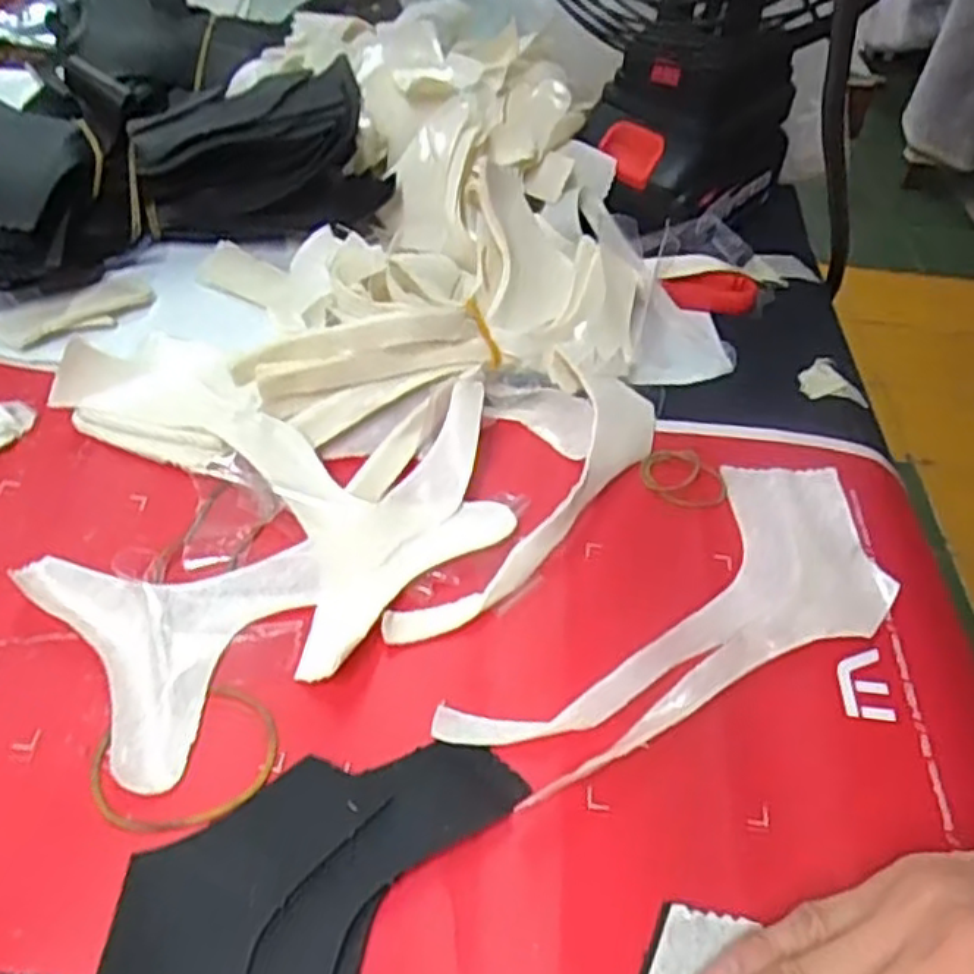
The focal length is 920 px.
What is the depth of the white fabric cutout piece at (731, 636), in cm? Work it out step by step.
Opposite edges: (430, 734), (854, 526)
Real span ≈ 15.6 cm
Apparent span = sqrt((854 - 430)^2 + (734 - 526)^2) = 472 px
Distance = focal length * real span / apparent span = 920 * 15.6 / 472 = 30.4 cm
